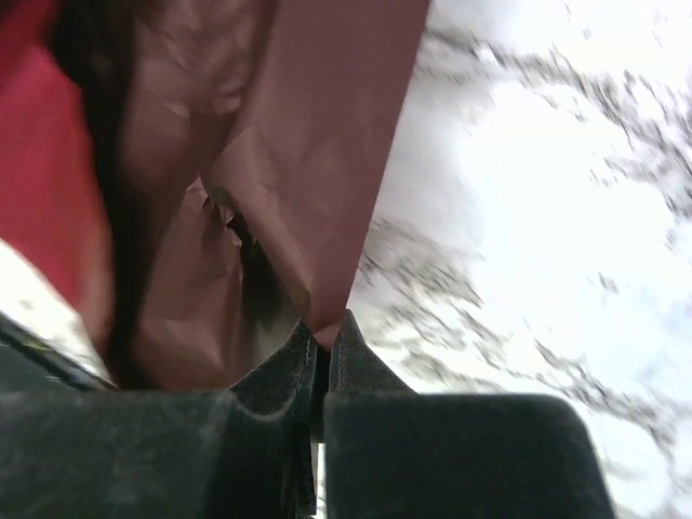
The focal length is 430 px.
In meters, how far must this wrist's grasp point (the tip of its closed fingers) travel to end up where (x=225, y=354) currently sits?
0.088

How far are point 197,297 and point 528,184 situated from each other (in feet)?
0.593

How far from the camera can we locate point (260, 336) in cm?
21.5

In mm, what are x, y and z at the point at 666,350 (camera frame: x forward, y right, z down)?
(233, 176, 49)

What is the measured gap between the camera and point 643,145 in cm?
20.4

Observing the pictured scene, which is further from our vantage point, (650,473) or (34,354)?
(34,354)

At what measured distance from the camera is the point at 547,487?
0.028 meters

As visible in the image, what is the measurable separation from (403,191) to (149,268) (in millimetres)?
147

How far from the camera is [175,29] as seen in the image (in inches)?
8.67

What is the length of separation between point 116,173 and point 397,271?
6.74 inches

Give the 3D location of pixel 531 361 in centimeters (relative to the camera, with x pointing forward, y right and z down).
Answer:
(24.7, 10.7, 5.8)

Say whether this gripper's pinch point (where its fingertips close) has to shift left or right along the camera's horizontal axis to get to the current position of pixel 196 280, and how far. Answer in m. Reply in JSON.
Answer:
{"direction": "left", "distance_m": 0.074}

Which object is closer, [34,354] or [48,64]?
[48,64]

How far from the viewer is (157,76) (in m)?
0.227

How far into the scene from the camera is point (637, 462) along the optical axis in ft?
0.843

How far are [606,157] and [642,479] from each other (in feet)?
0.661

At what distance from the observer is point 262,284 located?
21.7 cm

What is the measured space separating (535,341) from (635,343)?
53mm

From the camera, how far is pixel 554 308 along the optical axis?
0.773 ft

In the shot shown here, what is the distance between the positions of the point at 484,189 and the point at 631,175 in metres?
0.071

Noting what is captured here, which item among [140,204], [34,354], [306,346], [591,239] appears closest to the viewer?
[306,346]

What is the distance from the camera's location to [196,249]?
0.738ft

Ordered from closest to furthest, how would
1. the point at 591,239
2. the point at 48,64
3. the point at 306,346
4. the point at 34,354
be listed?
the point at 306,346, the point at 48,64, the point at 591,239, the point at 34,354

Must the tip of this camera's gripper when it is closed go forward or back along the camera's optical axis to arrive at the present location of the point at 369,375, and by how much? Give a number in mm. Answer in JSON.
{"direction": "back", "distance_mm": 65}

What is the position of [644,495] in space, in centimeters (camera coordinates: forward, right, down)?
(26.3, 18.6, 14.6)

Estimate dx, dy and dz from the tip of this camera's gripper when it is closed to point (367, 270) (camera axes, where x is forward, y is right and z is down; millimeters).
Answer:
(97, 16, -15)
